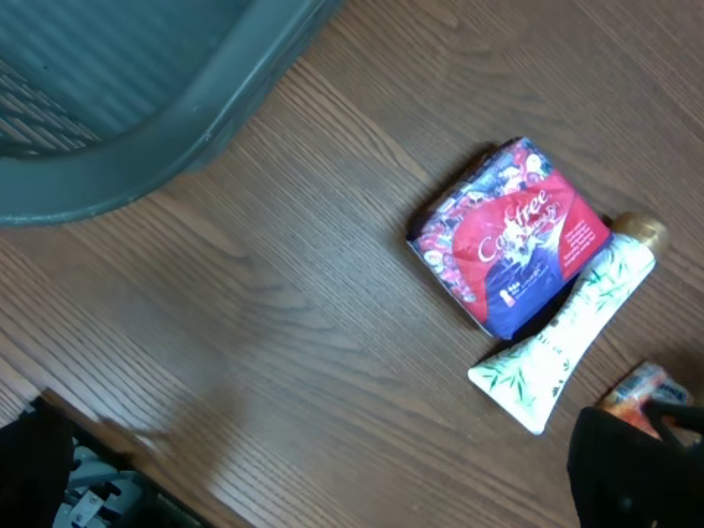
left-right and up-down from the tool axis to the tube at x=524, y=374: Right: 17.8 cm and down: 18.8 cm.
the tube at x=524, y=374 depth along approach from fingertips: 25.0 cm.
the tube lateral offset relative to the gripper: Right: 17.8 cm.
